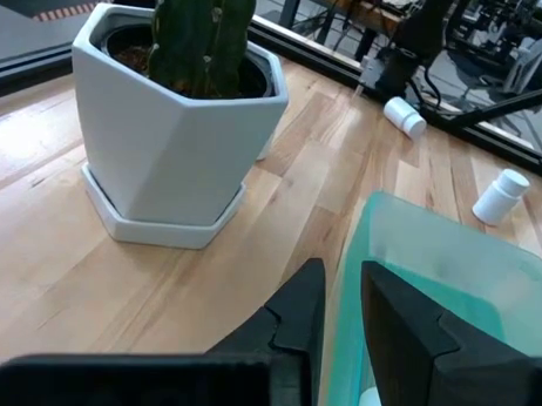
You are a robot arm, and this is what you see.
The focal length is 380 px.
The longest visible dimension of the bottle located at x=501, y=197 is 8 centimetres.
The span of the bottle located at x=501, y=197 from edge to edge is 4 centimetres.
The photo places the bottle located at x=501, y=197 at a depth of 48 centimetres.
